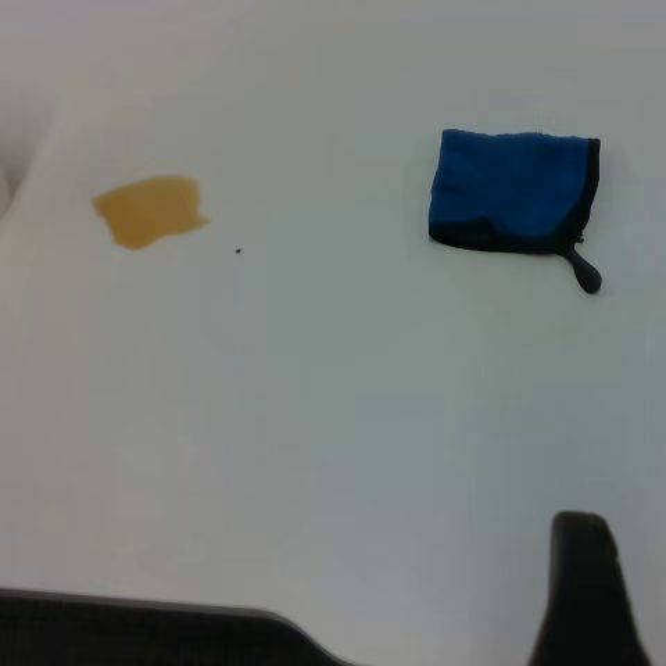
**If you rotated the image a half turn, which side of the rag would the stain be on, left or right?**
Right.

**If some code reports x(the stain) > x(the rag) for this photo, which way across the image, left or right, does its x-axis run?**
Left.

